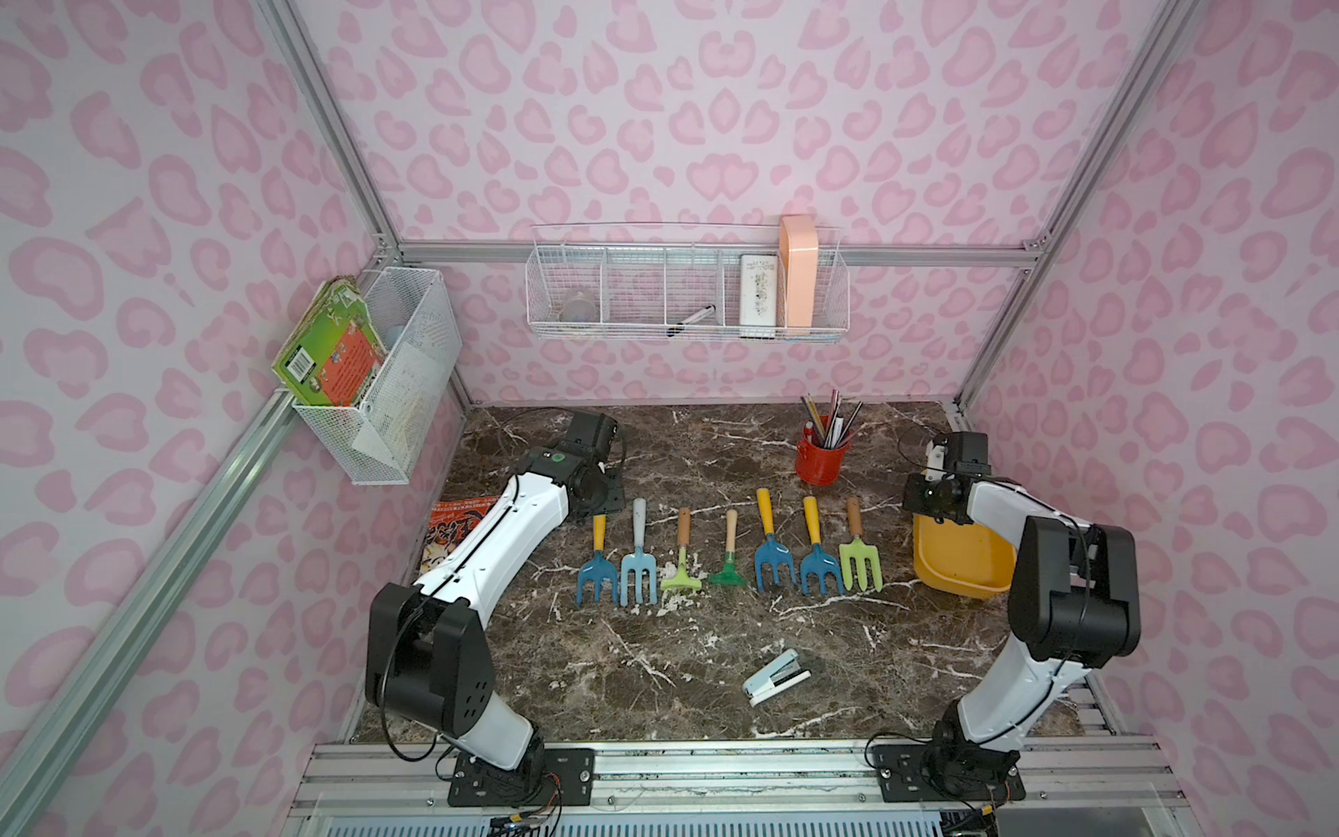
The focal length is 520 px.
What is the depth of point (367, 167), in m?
0.855
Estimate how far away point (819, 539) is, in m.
0.986
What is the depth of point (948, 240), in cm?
97.9
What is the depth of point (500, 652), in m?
0.872
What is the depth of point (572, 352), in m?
1.170
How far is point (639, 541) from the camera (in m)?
0.984
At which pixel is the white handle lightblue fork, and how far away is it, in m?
(639, 561), 0.972 m
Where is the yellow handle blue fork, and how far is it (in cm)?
(771, 552), 97.9 cm
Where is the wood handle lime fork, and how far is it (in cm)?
(858, 549), 98.5 cm
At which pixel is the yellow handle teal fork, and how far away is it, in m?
(595, 568), 0.964 m
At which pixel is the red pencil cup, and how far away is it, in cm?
(817, 465), 105.0 cm
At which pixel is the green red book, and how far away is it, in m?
(336, 349), 0.740 m
